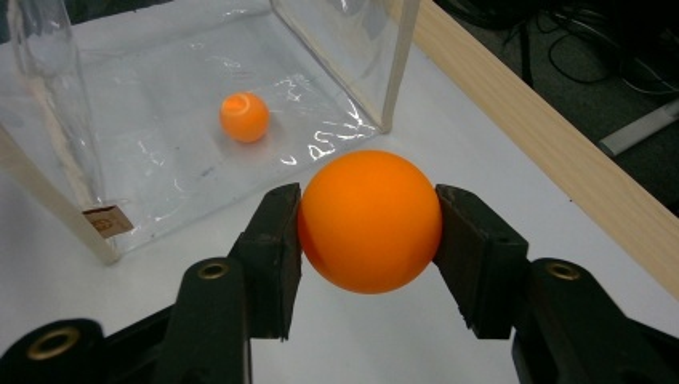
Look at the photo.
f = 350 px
Which is further off, the orange ball at pixel x=369, y=221 or the spot at x=413, y=356? the spot at x=413, y=356
whether the spot at x=236, y=28 is farther from the viewer than the spot at x=271, y=138 yes
How far apart, point to point, are the spot at x=170, y=141 and the orange ball at pixel x=369, y=221, in inches? around 10.7in
